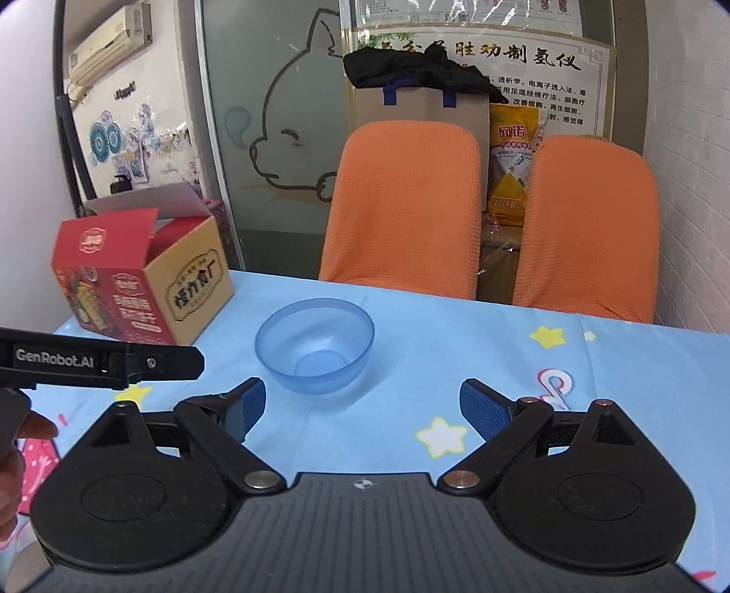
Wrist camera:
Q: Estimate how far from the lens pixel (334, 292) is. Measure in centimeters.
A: 40.1 centimeters
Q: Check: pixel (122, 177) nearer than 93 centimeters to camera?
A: no
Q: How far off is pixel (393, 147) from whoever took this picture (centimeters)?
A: 72.9 centimeters
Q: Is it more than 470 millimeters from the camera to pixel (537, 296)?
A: yes
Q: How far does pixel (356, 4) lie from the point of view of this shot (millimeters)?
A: 880 millimeters
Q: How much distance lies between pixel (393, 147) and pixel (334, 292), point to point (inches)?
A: 18.9 inches
